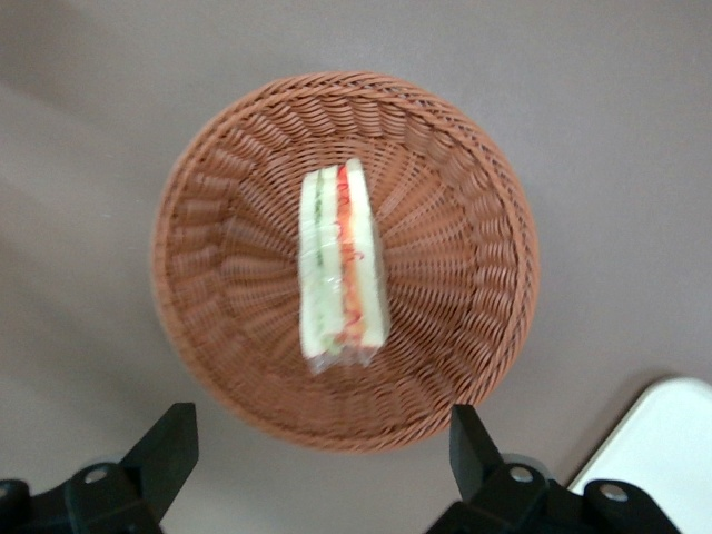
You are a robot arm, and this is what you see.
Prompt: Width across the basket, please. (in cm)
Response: 28.8cm

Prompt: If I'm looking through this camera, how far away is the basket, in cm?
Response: 32.7cm

